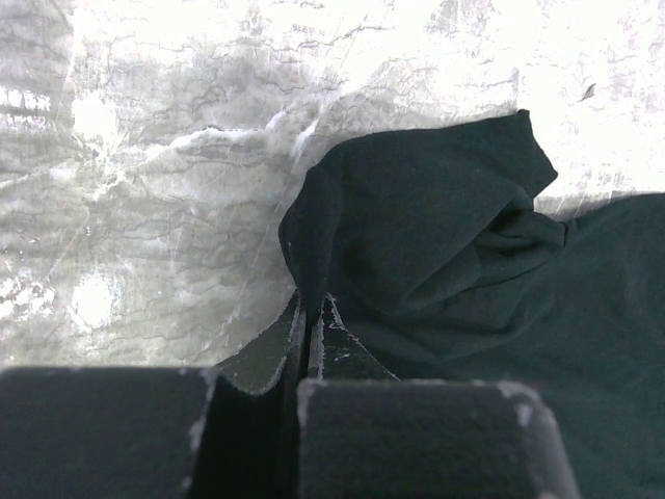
As far as I can tell, pixel (594, 257) is 29cm from the camera.
In the real scene, pixel (221, 405) and pixel (594, 257) are separated by 32cm, point to point.
Measured from the camera, pixel (441, 371) sits behind pixel (221, 405) by 21cm.
The depth at pixel (648, 138) is 29cm.
The estimated depth of pixel (55, 409) from the camera is 3cm.
distance from pixel (308, 276) to pixel (441, 371) is roughly 14cm
